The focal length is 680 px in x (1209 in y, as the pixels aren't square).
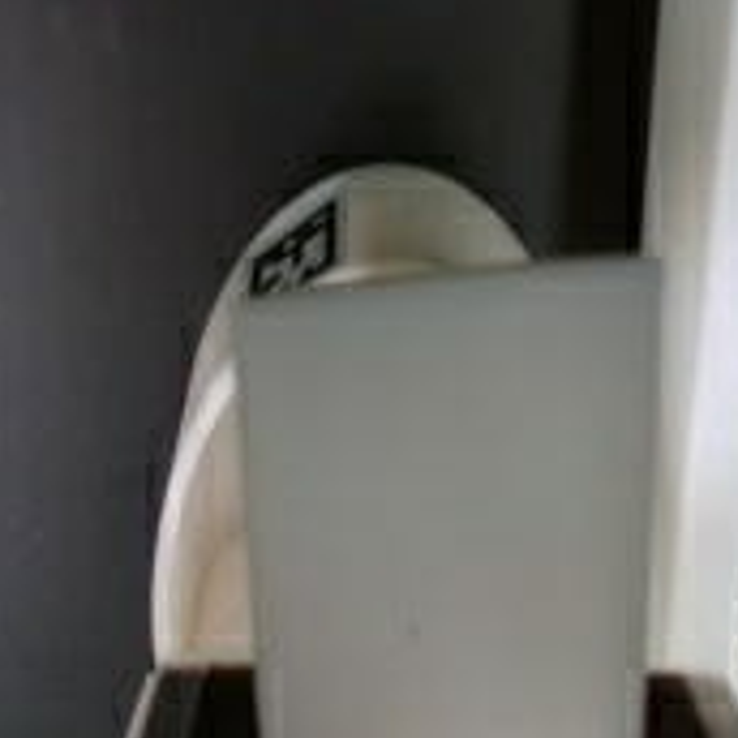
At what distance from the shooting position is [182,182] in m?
0.151

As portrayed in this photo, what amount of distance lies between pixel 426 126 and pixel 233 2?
43mm

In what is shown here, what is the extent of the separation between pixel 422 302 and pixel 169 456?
0.114 metres

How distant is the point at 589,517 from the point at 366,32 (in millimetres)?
87

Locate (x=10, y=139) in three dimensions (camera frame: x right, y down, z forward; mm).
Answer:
(-76, -28, 147)

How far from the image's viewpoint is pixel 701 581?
0.477ft

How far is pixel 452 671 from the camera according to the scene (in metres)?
0.078

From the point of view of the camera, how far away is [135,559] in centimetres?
17.9

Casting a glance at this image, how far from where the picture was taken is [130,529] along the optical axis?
0.176 m

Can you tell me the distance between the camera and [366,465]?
7.5 centimetres

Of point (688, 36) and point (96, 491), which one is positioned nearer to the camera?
point (688, 36)

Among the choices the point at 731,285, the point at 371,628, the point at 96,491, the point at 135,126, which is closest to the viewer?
the point at 371,628

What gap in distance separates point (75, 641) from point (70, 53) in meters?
0.090

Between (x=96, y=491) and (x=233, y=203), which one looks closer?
(x=233, y=203)

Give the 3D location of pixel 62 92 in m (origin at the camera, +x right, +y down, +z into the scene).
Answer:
(-0.064, -0.033, 0.145)

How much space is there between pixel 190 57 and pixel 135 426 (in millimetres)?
55

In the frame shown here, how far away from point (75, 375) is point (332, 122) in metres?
0.071

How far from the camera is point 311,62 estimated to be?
14.4 cm

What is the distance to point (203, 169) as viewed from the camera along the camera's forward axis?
0.150m

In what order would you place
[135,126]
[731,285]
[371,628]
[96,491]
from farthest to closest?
[96,491]
[135,126]
[731,285]
[371,628]

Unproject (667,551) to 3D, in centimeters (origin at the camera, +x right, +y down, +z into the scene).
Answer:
(6.5, 2.2, 14.6)

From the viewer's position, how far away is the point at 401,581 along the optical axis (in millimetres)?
77

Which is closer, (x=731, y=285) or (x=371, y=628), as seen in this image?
(x=371, y=628)
